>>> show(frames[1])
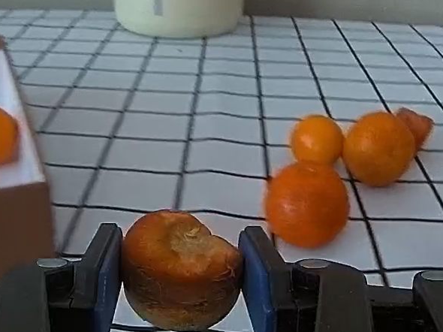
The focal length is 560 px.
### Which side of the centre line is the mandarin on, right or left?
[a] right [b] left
a

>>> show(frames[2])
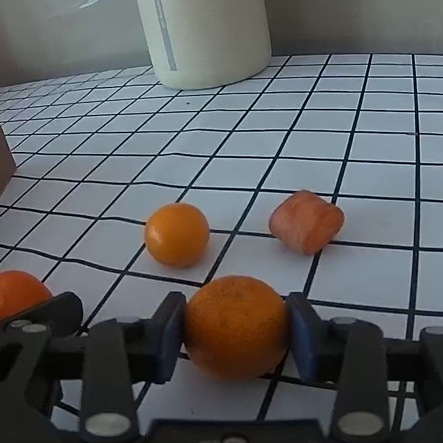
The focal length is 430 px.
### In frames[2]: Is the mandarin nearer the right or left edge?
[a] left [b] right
a

